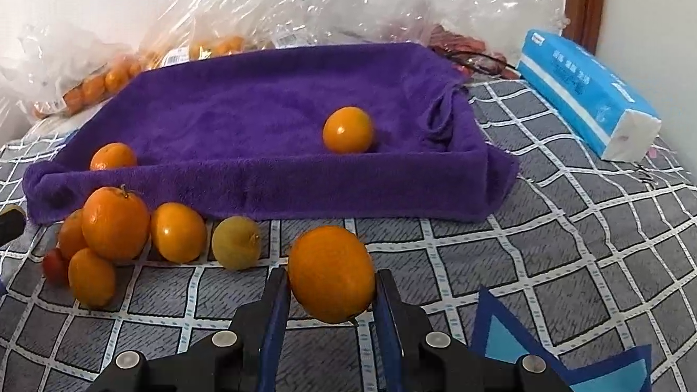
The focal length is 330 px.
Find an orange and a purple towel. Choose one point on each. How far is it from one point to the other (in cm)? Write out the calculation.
Orange: pixel (329, 266), depth ~ 10.0 cm
Purple towel: pixel (224, 135), depth ~ 25.4 cm
Offset across the image ~ 11.3 cm
Depth offset = 25.4 - 10.0 = 15.4 cm
Total distance = sqrt(offset across the image**2 + depth offset**2) = sqrt(11.3**2 + 15.4**2) = 19.1 cm
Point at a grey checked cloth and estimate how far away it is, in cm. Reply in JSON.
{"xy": [606, 261], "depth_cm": 13.5}
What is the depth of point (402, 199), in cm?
17.2
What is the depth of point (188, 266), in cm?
16.5
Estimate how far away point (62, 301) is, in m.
0.142
